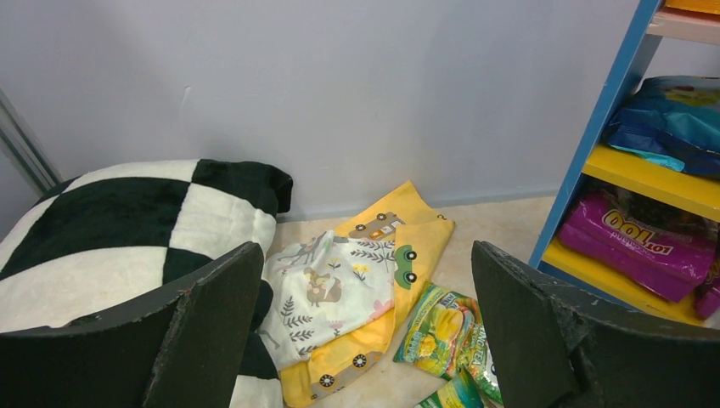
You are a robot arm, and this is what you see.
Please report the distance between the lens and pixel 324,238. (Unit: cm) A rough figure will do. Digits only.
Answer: 60
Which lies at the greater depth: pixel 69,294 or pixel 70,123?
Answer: pixel 70,123
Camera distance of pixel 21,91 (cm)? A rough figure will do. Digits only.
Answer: 52
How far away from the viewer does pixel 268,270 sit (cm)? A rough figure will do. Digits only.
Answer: 57
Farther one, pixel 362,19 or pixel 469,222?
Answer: pixel 469,222
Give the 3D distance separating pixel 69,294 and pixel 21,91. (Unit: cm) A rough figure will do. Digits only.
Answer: 38
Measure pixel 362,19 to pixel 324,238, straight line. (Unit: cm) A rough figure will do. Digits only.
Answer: 34
